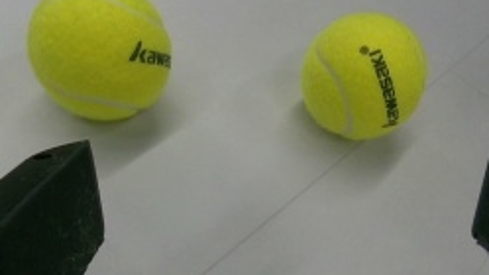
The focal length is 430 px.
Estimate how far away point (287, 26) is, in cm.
30.0
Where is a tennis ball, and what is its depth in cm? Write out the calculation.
Pixel: (97, 36)
Opposite edges: (28, 48), (169, 48)
Size in pixels = 169 - 28 = 141 px
Actual size ≈ 6.1 cm
Depth = focal length × actual size / size in pixels = 430 × 6.1 / 141 = 18.6 cm
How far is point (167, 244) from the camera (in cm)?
19.3
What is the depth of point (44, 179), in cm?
7.6
